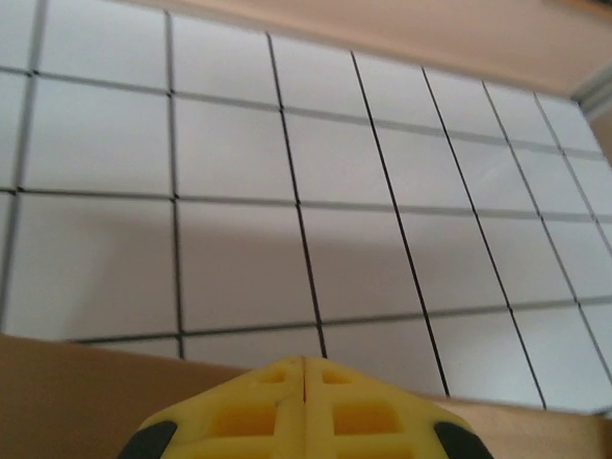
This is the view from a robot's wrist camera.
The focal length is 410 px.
The nearer to the camera, of the point at <82, 119> and the point at <434, 251>, is the point at <82, 119>.
The point at <82, 119> and the point at <22, 50> sit about 7.3 cm from each other.
Between the point at <563, 339> and the point at <380, 131>, the distance is 26.9 cm.
From the lens, the point at <156, 128> is about 32.0 cm away.
The distance from the camera to the point at <380, 131> is 42.4 cm.
In camera coordinates, the point at <385, 244> has a depth of 36.2 cm.
